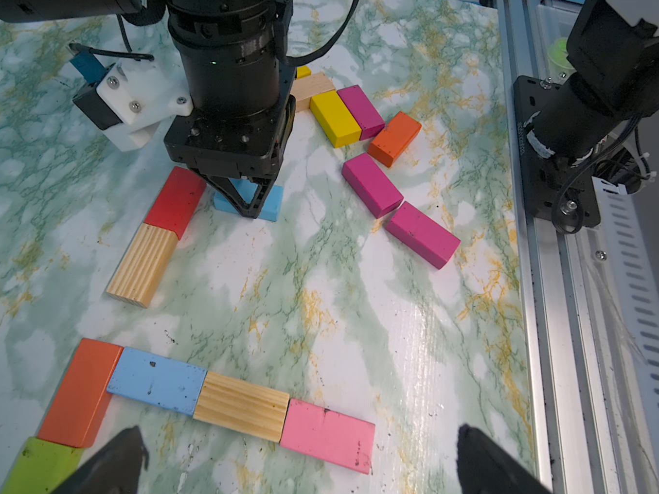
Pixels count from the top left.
<question>Camera distance of the wood block at (237,405)? Use a full sentence.</question>
<answer>Measured from the camera, the wood block at (237,405) is 0.219 metres away.</answer>
<question>For alignment with the wood block at (237,405), is a left correction of the hand required?</question>
<answer>Yes</answer>
<question>how much distance between gripper fingers and the pink block at (322,433)
Use a full sentence.</question>
<answer>The pink block at (322,433) is located 0.135 metres from the end effector's fingertips.</answer>
<question>Is the orange block at (81,398) located at the right of the gripper, in this picture?</question>
<answer>No</answer>
<question>How far should the end effector advance along its axis to be level with the orange block at (81,398)? Use a full sentence.</question>
<answer>Along where the gripper points, the separation between its tips and the orange block at (81,398) is 0.089 metres.</answer>
